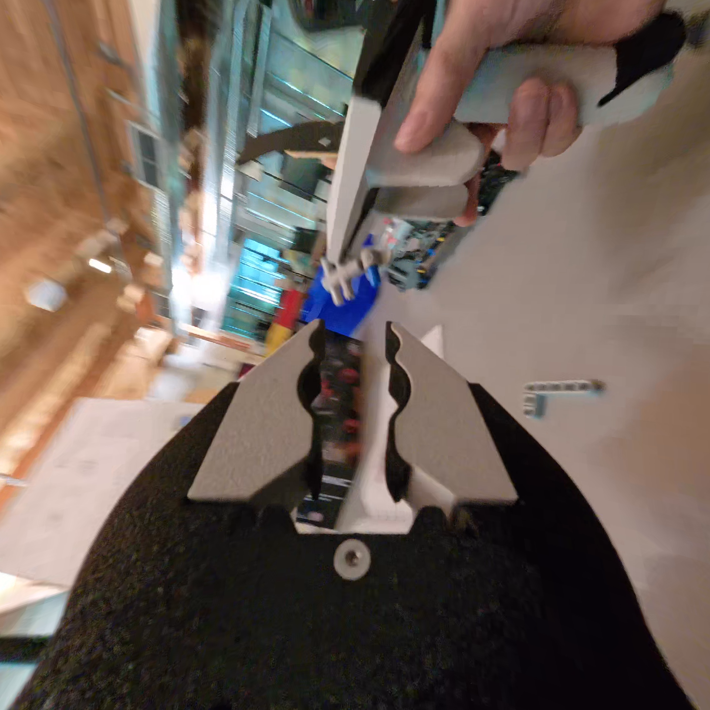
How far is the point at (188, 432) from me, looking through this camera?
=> About 7.8 cm from the camera.
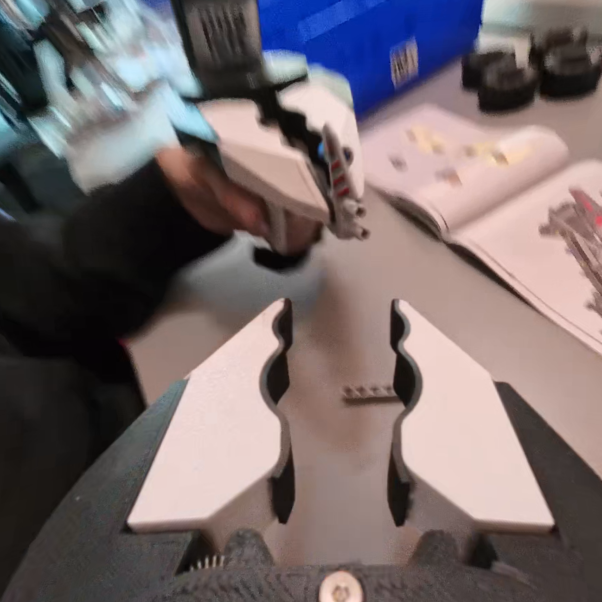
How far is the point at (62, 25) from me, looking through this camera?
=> About 89.6 cm from the camera.
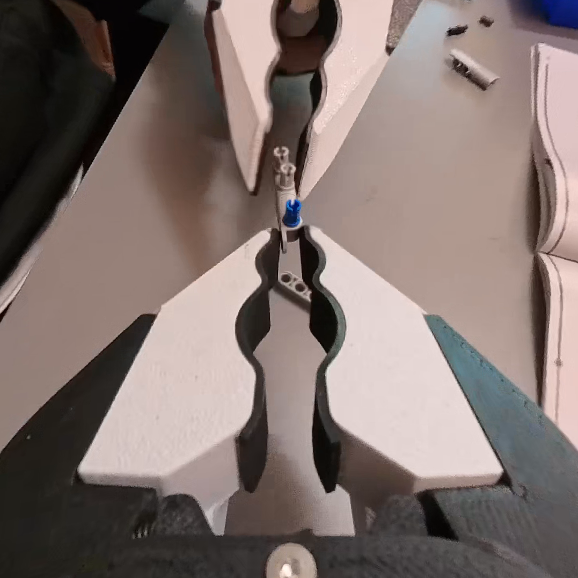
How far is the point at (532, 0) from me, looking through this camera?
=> About 35.1 cm from the camera.
